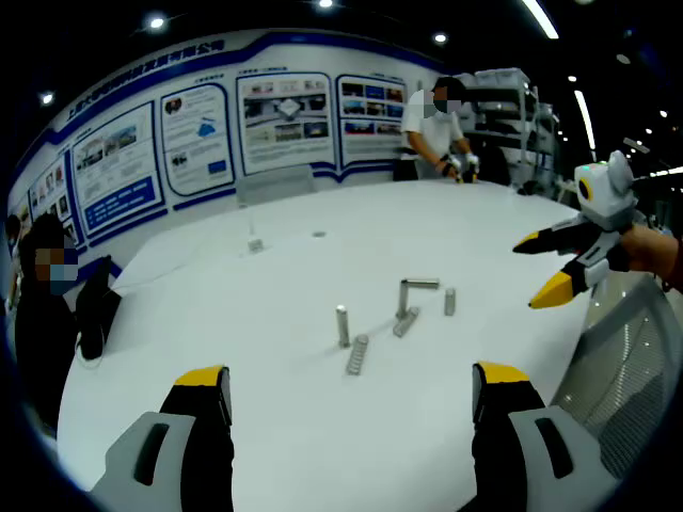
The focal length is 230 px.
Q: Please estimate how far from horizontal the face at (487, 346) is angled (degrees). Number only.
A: 0
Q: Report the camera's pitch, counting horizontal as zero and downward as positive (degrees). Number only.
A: 27
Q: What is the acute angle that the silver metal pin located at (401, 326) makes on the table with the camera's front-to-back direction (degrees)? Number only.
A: 42
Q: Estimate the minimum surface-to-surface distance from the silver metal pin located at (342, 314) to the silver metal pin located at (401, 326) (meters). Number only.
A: 0.058
